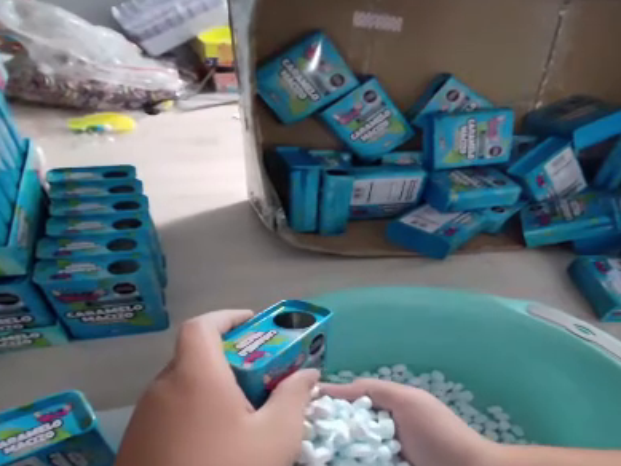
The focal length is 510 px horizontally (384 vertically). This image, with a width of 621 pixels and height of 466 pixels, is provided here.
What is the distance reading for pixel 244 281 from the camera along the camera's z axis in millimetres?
531

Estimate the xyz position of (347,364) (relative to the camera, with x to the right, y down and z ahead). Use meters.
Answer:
(0.032, 0.150, 0.413)

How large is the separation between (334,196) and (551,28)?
0.364m

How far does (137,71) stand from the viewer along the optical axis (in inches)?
34.03

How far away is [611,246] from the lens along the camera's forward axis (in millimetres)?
587

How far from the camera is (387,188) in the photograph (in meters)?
0.593

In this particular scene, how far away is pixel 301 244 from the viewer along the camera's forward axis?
1.716 ft

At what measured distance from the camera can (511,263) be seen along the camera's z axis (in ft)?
1.857

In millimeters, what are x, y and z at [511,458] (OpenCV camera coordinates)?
(93, 137, 207)

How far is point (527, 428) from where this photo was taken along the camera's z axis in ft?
1.170

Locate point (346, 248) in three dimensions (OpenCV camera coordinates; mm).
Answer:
(43, 27, 583)

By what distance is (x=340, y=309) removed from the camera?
1.325 feet

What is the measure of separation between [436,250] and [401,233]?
49mm

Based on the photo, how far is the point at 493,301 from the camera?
369 mm
